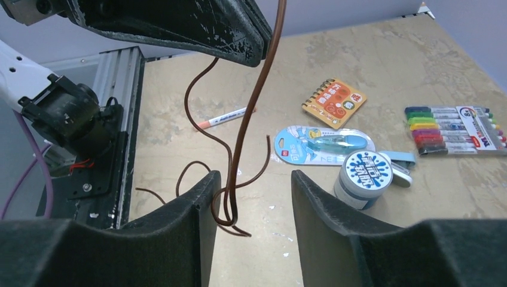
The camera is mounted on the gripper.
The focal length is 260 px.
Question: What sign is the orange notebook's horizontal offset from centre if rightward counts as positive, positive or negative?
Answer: positive

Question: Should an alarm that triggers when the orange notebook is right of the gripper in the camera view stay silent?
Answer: no

